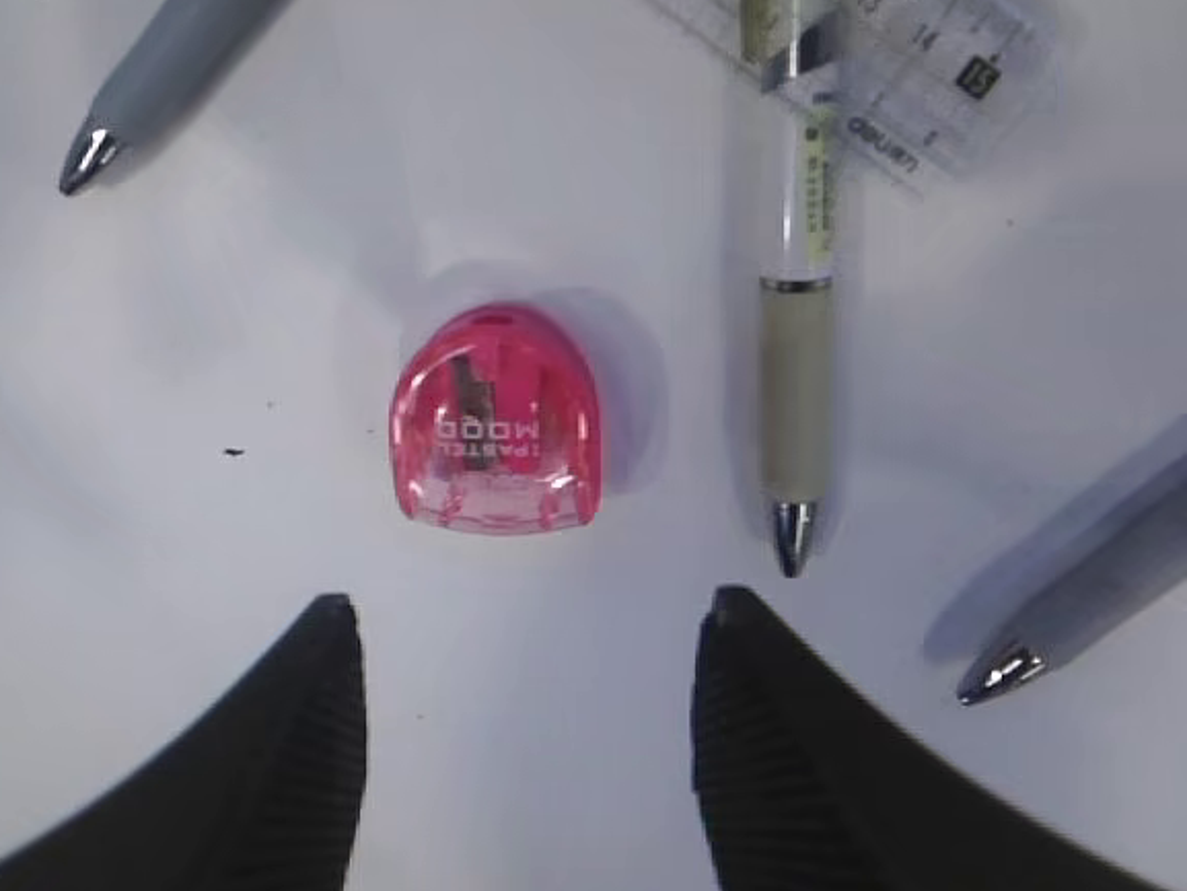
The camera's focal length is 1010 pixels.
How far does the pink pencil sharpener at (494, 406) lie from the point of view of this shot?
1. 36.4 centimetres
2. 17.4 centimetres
2.
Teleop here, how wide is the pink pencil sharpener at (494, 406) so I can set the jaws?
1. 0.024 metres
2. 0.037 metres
2.
